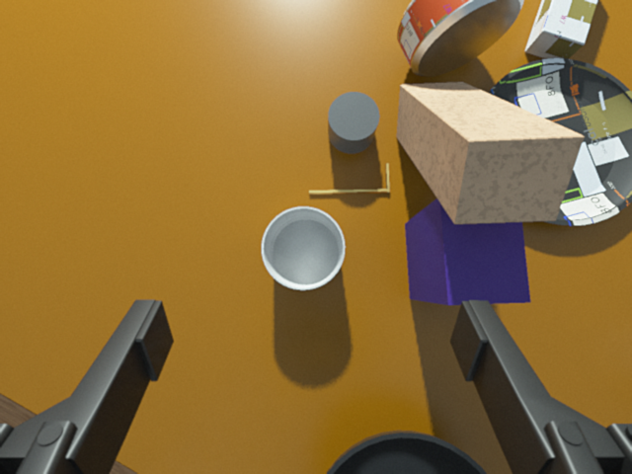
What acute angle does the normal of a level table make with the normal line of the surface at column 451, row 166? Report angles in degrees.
90
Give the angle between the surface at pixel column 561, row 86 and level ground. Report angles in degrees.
20
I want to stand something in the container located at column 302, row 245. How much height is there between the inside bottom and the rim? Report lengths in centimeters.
3
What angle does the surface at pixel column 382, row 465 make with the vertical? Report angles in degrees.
85
